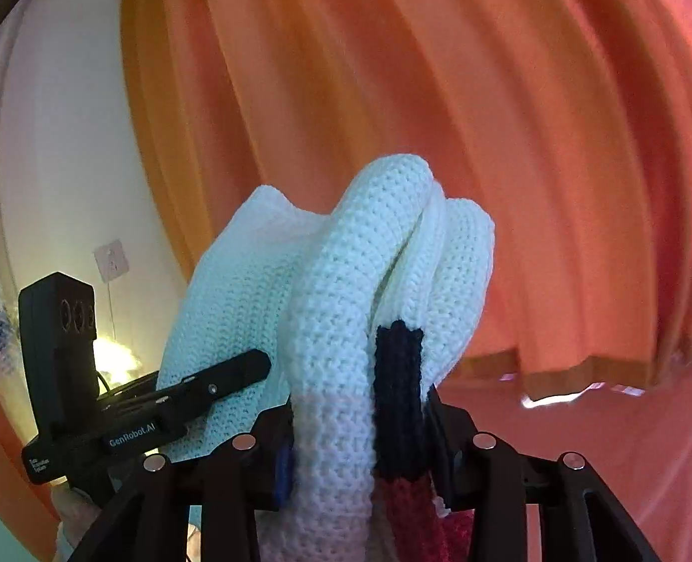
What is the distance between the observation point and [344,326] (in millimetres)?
93

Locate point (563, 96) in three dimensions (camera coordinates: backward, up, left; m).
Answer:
(-0.278, 0.253, -0.280)

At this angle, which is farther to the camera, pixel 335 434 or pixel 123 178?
pixel 123 178

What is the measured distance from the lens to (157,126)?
2.156ft

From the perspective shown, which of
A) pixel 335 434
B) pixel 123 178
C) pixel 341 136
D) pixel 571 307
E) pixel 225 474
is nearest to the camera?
pixel 225 474

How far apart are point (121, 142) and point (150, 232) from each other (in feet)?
1.111

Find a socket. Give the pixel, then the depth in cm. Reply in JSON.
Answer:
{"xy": [111, 261], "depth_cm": 76.7}

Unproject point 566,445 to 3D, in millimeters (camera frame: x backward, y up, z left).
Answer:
(-348, -256, -352)

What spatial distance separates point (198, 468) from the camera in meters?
0.067

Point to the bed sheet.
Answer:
[636, 446]

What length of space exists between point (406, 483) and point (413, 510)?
0.010 m

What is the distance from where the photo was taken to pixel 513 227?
0.401 m

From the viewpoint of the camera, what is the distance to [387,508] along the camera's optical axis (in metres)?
0.077

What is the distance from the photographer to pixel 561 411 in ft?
1.347

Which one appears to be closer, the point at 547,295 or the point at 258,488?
the point at 258,488

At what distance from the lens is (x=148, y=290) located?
0.840 m

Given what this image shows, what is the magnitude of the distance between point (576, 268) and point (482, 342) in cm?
24.0

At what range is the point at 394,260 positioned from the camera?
0.350 feet

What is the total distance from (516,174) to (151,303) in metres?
1.004
